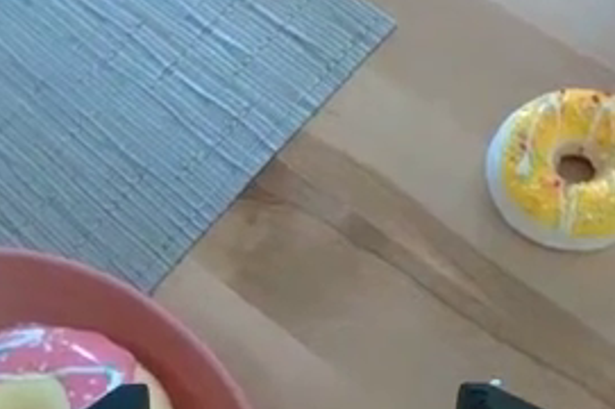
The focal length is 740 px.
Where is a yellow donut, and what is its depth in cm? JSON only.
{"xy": [577, 214], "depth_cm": 20.6}
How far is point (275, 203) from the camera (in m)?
0.242
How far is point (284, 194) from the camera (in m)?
0.242
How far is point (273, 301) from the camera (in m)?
0.234
